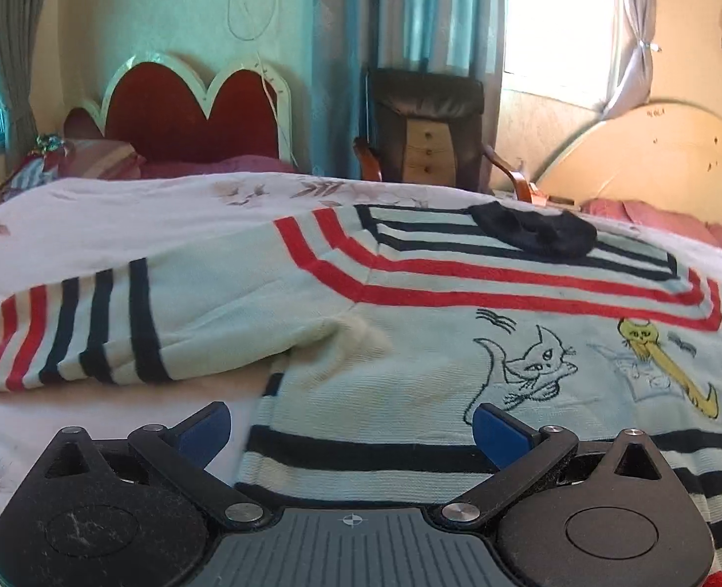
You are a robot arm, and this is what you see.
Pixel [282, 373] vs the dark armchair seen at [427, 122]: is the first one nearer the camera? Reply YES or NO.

YES

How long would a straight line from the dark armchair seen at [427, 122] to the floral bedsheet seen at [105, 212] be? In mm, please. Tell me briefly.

Approximately 1134 mm.

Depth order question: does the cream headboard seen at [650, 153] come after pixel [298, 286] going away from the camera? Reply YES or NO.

YES

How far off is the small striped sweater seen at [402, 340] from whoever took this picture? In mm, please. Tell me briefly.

Its depth is about 232 mm.

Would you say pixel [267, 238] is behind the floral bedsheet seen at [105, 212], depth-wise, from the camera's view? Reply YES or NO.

NO

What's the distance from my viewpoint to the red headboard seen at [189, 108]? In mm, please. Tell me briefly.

Roughly 1407 mm.

